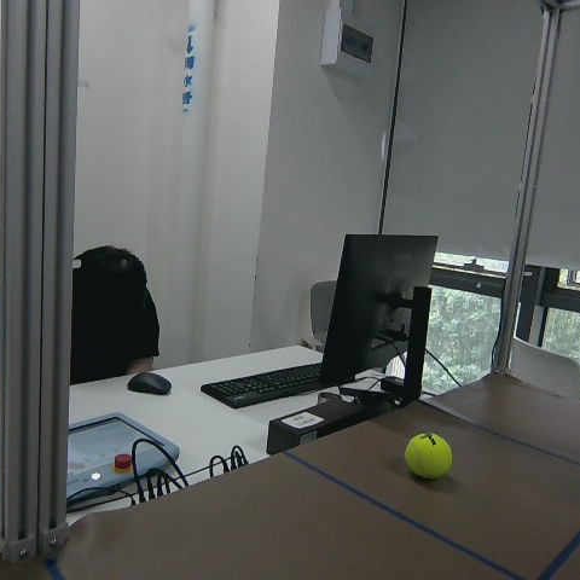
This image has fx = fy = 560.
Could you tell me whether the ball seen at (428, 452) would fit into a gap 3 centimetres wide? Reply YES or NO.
NO

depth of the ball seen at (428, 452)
approx. 0.844 metres

